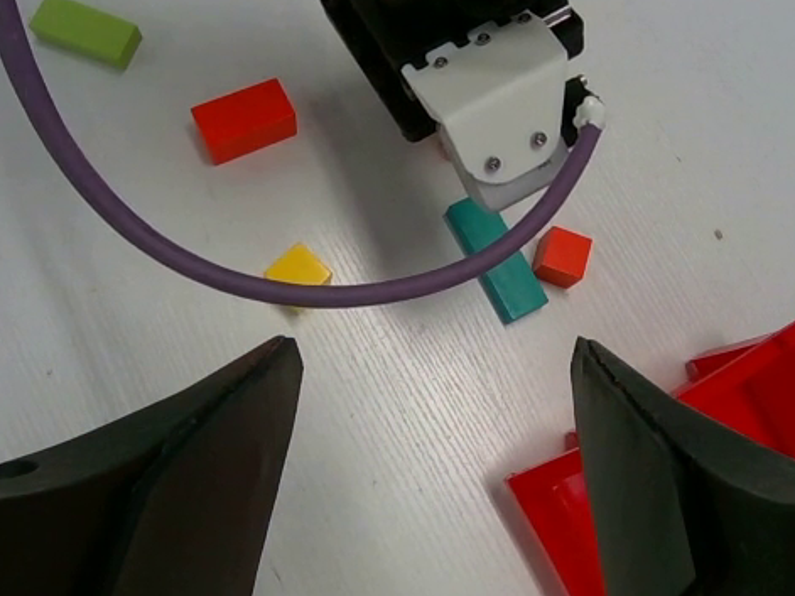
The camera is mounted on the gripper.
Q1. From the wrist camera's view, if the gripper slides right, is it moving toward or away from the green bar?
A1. Away from.

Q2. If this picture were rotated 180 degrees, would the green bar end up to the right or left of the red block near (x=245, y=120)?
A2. Right.

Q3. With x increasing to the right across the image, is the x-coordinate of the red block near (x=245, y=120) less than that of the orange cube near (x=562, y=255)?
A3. Yes.

